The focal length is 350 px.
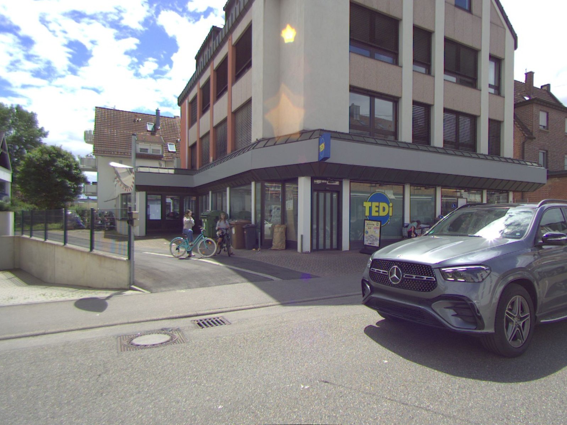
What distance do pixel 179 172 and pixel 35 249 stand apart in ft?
30.8

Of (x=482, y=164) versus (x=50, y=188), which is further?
(x=50, y=188)

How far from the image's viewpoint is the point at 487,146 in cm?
1703

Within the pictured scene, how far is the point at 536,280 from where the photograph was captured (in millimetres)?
4013

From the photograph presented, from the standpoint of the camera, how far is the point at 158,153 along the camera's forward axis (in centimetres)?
3778

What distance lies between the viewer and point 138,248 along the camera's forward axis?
44.1ft

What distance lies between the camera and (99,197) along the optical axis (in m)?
37.6

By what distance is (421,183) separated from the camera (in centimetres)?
1435

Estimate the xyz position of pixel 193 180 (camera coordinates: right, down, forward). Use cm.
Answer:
(-554, -190, 2188)

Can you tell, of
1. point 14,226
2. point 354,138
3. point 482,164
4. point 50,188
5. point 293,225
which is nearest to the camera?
point 354,138

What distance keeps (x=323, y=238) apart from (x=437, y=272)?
8021 mm

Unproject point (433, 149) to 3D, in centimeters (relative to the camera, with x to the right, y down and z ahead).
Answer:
(593, -238, 1352)

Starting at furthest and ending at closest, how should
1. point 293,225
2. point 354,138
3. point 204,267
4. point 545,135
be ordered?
point 545,135 → point 293,225 → point 354,138 → point 204,267

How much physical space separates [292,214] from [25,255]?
36.3 ft

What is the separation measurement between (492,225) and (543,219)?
1029 millimetres

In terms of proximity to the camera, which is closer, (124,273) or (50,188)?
(124,273)

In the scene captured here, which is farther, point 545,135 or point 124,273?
point 545,135

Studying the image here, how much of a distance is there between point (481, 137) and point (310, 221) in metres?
10.4

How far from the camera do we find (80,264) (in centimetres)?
966

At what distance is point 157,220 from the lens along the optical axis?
2158cm

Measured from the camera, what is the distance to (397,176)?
13.0m

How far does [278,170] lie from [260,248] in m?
2.76

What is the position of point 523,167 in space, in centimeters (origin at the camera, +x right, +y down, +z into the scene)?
(1157, -210, 1623)
